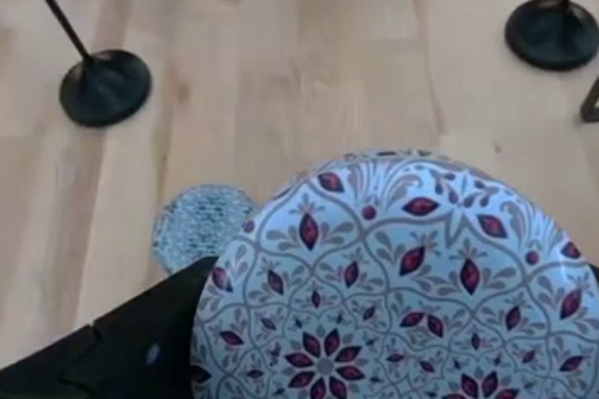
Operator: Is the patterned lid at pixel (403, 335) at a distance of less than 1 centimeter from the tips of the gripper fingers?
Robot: no
